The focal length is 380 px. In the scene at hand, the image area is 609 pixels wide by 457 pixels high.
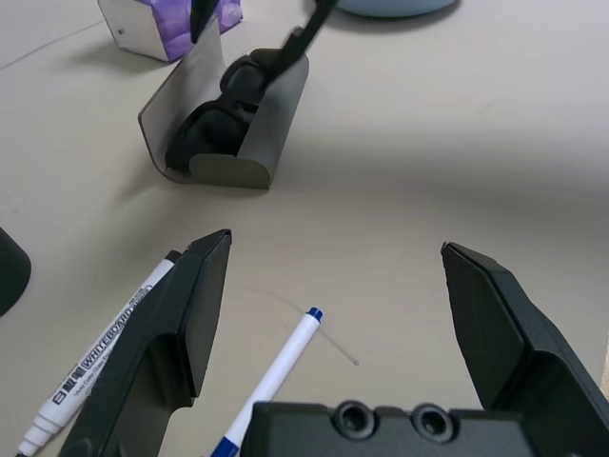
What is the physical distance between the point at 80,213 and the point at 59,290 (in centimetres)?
6.5

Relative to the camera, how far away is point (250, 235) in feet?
0.815

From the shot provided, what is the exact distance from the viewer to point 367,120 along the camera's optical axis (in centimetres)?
31.8

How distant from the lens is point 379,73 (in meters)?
0.363

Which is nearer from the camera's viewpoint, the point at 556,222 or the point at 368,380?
the point at 368,380

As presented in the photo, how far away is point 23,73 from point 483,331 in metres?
0.517

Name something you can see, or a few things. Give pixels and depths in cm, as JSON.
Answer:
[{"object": "open case", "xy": [249, 123], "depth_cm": 29.4}]

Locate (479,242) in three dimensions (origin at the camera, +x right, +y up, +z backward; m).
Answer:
(0.110, -0.007, -0.234)

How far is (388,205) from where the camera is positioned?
258mm

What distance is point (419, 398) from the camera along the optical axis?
17.9 cm

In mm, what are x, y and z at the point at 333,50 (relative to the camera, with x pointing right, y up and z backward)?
(32, 191, -396)

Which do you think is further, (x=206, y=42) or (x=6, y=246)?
(x=206, y=42)

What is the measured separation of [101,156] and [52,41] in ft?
0.873

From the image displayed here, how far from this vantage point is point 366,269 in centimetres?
22.7

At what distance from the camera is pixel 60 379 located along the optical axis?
19.6 cm

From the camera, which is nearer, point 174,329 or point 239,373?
point 174,329

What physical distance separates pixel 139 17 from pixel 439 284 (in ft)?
1.243

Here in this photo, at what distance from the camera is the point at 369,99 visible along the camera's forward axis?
33.7 cm
